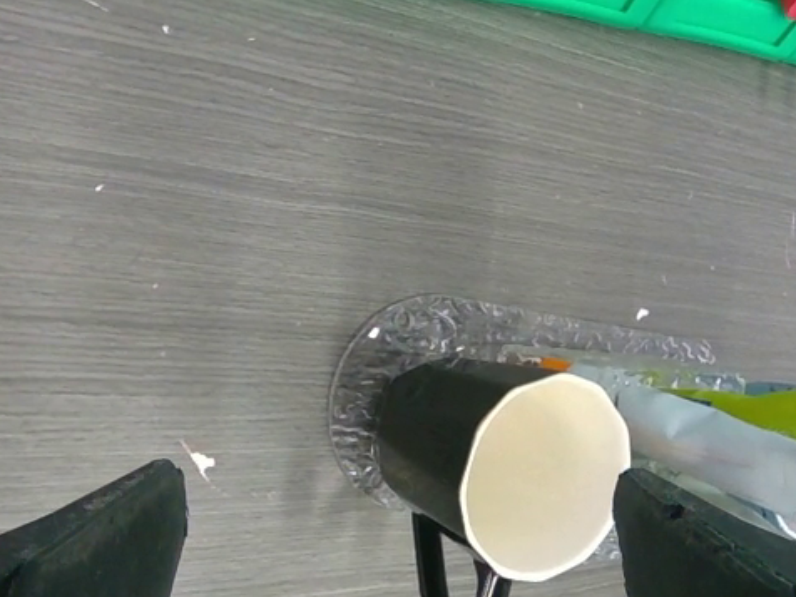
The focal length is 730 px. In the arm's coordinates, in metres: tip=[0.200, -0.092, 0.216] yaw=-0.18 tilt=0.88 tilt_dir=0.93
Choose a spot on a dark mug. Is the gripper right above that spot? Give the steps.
Dark mug: pixel (500, 435)
Where the gripper would land: (186, 384)
Error right in the picture ≈ 0.091 m
Error up in the picture ≈ -0.013 m
Picture right, in the arm's axes = (cos(yaw), sin(yaw)) = (cos(-0.18), sin(-0.18)) = (0.984, -0.179)
Picture up, in the arm's axes = (-sin(yaw), cos(yaw)) = (0.179, 0.984)
Move = error right · picture right + error up · picture up = 0.091 · (0.984, -0.179) + (-0.013) · (0.179, 0.984) = (0.087, -0.029) m
New position = tip + move = (0.200, -0.092) + (0.087, -0.029) = (0.287, -0.121) m
Length of the move = √(0.087² + (-0.029)²) = 0.092 m
Lined up (within 0.02 m)? 0.092 ≥ 0.02, so no
